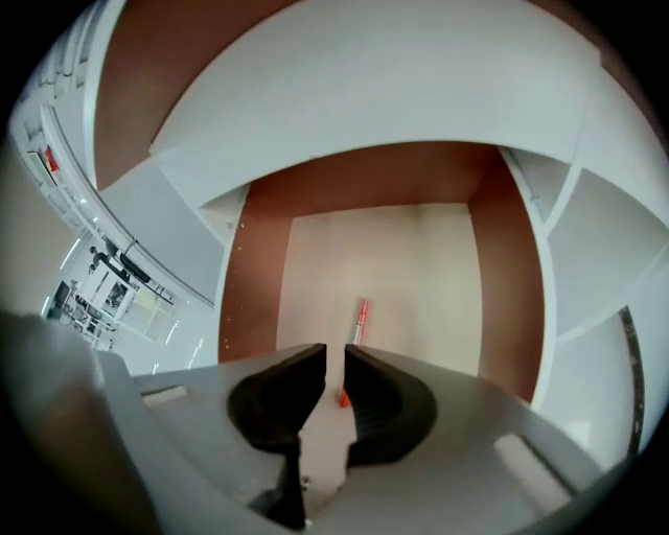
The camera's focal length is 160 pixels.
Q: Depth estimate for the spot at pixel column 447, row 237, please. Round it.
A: ~18 cm
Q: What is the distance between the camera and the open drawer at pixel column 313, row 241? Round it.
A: ~24 cm
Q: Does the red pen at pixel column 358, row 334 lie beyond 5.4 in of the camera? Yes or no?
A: yes
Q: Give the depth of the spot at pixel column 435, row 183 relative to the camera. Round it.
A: ~16 cm
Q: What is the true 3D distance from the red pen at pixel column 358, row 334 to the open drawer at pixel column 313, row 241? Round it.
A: ~15 cm
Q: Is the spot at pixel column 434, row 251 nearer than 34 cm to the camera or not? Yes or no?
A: yes
